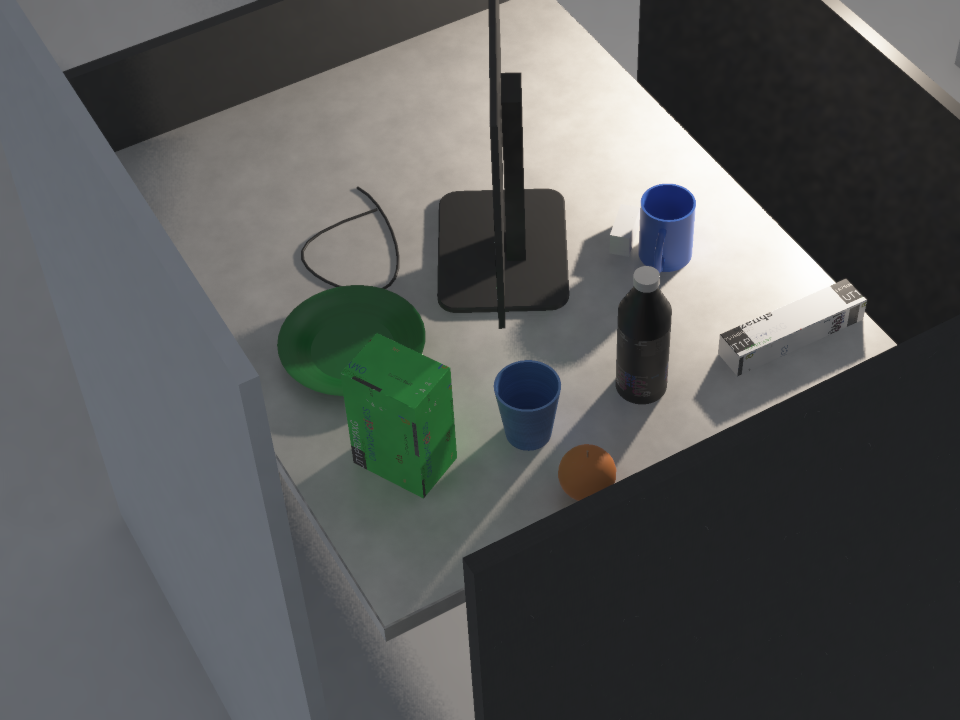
the spot at (493,166) depth (from camera): 1.87 m
line length the cup near (527,402) to the spot at (320,381): 0.26 m
the cup near (527,402) z distance from camera: 2.13 m
the plate near (343,332) distance from the mug near (666,227): 0.43 m
range the spot at (133,86) to the spot at (542,617): 1.17 m
point-to-point distance the spot at (314,372)–the spot at (819,318): 0.63 m
distant one of the spot at (542,617), the mug near (666,227): The mug near (666,227)
